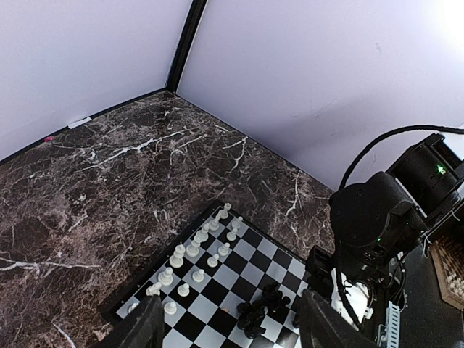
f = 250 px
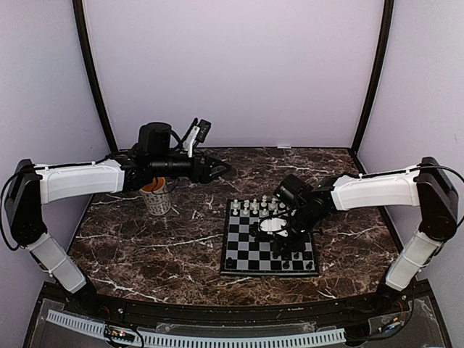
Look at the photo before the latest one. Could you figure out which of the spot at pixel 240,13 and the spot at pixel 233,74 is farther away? The spot at pixel 233,74.
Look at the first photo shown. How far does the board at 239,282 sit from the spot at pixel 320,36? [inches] Around 23.5 inches.
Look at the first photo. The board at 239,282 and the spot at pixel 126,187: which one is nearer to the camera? The board at 239,282.
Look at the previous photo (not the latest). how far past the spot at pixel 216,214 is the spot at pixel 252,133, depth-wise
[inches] Around 13.5 inches.
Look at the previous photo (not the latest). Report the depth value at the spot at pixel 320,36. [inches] Around 21.3 inches.
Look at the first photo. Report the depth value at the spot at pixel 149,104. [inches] Around 25.1 inches.
